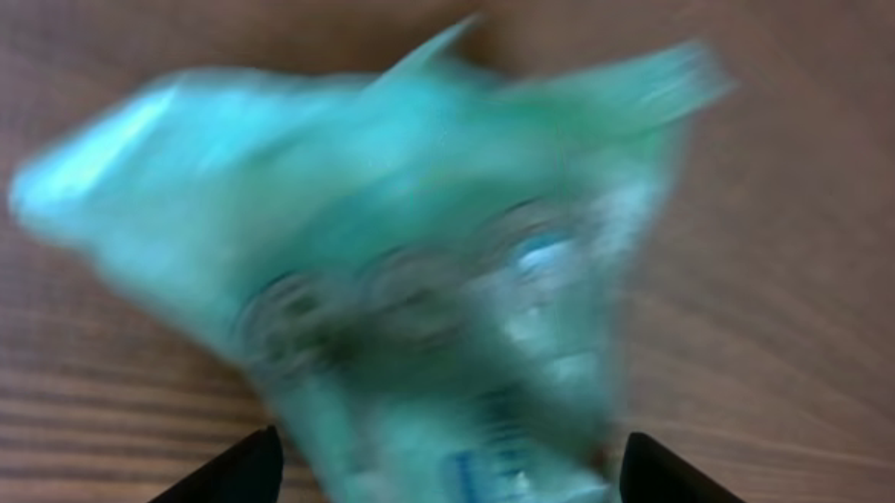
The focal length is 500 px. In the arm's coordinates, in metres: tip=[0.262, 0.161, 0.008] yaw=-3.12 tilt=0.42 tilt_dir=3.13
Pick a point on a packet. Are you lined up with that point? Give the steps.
Packet: pixel (372, 227)
Spot straight below the gripper: (424, 411)
Offset right in the image ≈ -0.008 m
Offset up in the image ≈ 0.042 m
Image right, in the arm's axes = (cos(yaw), sin(yaw)) = (cos(-3.12), sin(-3.12)) = (-1.000, -0.022)
Image up, in the arm's axes = (-sin(yaw), cos(yaw)) = (0.022, -1.000)
Move = offset right × image right + offset up × image up = -0.008 × (-1.000, -0.022) + 0.042 × (0.022, -1.000) = (0.009, -0.042) m
Goal = tip + move = (0.262, 0.161) + (0.009, -0.042) = (0.271, 0.119) m
Distance to move = √(0.009² + (-0.042)²) = 0.043 m
Lined up (within 0.02 m)? 0.043 ≥ 0.02, so no
